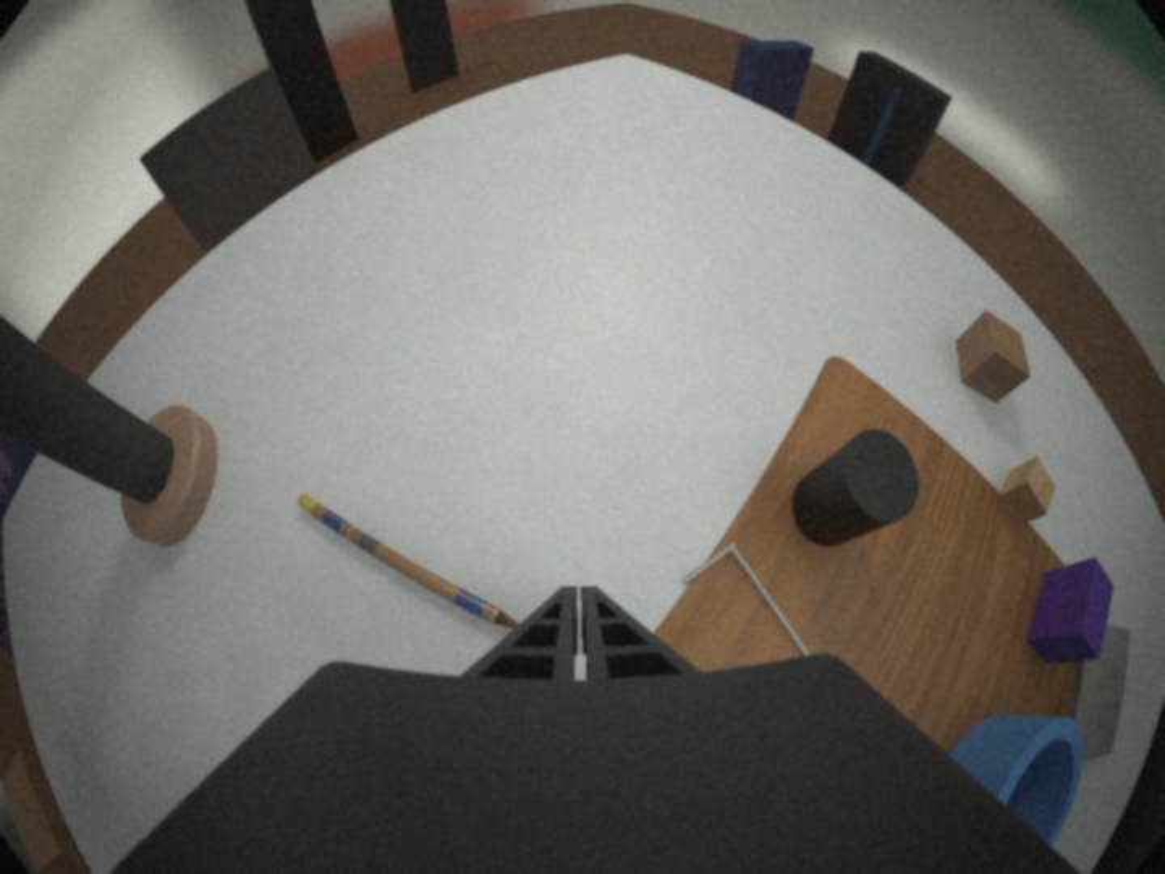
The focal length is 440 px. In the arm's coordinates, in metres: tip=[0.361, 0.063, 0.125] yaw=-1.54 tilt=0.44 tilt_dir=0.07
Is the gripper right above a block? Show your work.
Block: pixel (1028, 491)
Spot straight below the gripper: (580, 606)
Offset right in the image ≈ 0.263 m
Offset up in the image ≈ 0.025 m
Image right, in the arm's axes = (cos(yaw), sin(yaw)) = (cos(-1.54), sin(-1.54)) = (0.031, -1.000)
Image up, in the arm's axes = (-sin(yaw), cos(yaw)) = (1.000, 0.031)
Move = offset right * image right + offset up * image up = 0.263 * (0.031, -1.000) + 0.025 * (1.000, 0.031) = (0.033, -0.262) m
Goal = tip + move = (0.361, 0.063) + (0.033, -0.262) = (0.394, -0.199) m
Length of the move = sqrt(0.033^2 + (-0.262)^2) = 0.264 m
Lined up (within 0.02 m)? 0.264 >= 0.02, so no
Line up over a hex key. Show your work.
Hex key: pixel (754, 581)
Spot straight below the gripper: (580, 606)
Offset right in the image ≈ 0.075 m
Offset up in the image ≈ 0.006 m
Image right, in the arm's axes = (cos(yaw), sin(yaw)) = (cos(-1.54), sin(-1.54)) = (0.031, -1.000)
Image up, in the arm's axes = (-sin(yaw), cos(yaw)) = (1.000, 0.031)
Move = offset right * image right + offset up * image up = 0.075 * (0.031, -1.000) + 0.006 * (1.000, 0.031) = (0.008, -0.075) m
Goal = tip + move = (0.361, 0.063) + (0.008, -0.075) = (0.369, -0.012) m
Length of the move = sqrt(0.008^2 + (-0.075)^2) = 0.075 m
Lined up to begin with (within 0.02 m)? 0.075 >= 0.02, so no
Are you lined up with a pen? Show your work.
Pen: pixel (406, 565)
Spot straight below the gripper: (580, 606)
Offset right in the image ≈ -0.074 m
Offset up in the image ≈ 0.015 m
Image right, in the arm's axes = (cos(yaw), sin(yaw)) = (cos(-1.54), sin(-1.54)) = (0.031, -1.000)
Image up, in the arm's axes = (-sin(yaw), cos(yaw)) = (1.000, 0.031)
Move = offset right * image right + offset up * image up = -0.074 * (0.031, -1.000) + 0.015 * (1.000, 0.031) = (0.013, 0.074) m
Goal = tip + move = (0.361, 0.063) + (0.013, 0.074) = (0.374, 0.137) m
Length of the move = sqrt(0.013^2 + 0.074^2) = 0.075 m
Lined up (within 0.02 m)? 0.075 >= 0.02, so no
